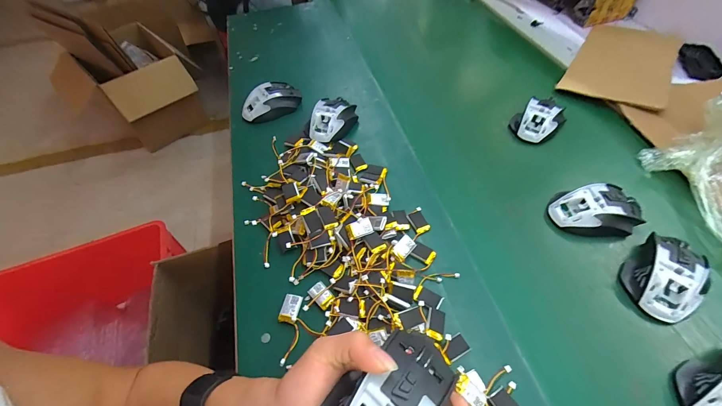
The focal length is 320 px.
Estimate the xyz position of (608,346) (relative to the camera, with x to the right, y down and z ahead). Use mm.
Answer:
(280, 162, 358)

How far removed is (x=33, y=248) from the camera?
1.562m

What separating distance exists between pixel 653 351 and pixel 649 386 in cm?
3.7

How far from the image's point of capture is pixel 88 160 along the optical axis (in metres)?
1.788

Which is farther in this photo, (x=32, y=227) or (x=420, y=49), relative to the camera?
(x=32, y=227)

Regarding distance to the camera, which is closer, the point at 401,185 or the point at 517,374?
the point at 517,374

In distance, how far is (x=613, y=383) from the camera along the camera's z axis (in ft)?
1.120

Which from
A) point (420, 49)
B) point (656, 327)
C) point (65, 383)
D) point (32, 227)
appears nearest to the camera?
point (65, 383)

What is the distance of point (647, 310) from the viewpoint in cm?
36.5

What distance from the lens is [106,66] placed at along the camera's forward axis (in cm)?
155.2

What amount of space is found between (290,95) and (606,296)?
1.926 feet

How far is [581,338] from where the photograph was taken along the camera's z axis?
1.207 ft

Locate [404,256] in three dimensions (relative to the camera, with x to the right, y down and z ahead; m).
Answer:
(0.056, 0.069, 0.404)

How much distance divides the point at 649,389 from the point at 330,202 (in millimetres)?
411

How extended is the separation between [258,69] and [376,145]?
51.5 centimetres

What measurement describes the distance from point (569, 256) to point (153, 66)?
79.28 inches

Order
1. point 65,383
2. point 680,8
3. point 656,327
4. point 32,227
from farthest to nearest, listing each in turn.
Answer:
point 32,227 → point 680,8 → point 656,327 → point 65,383

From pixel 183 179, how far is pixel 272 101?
123.2 cm

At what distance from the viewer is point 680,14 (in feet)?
2.486

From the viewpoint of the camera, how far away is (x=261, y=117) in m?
0.602

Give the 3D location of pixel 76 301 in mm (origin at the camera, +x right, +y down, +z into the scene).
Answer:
(-977, 338, 1088)

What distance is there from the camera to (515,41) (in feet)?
2.972
